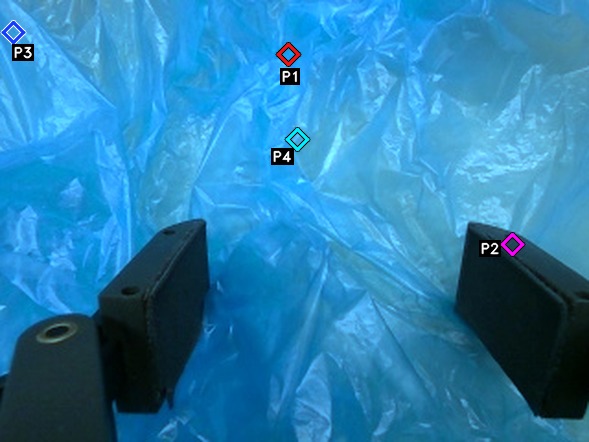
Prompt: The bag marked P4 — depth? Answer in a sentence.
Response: The bag marked P4 appears at a camera distance of 13.3 centimeters.

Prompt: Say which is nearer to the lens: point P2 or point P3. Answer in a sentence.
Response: Comparing how far point P2 and point P3 are from the camera, the nearer is point P2.

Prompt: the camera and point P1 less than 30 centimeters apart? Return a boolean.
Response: true

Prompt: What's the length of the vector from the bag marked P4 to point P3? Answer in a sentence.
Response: In the real scene, the bag marked P4 and point P3 are separated by 13.0 centimeters, point to point.

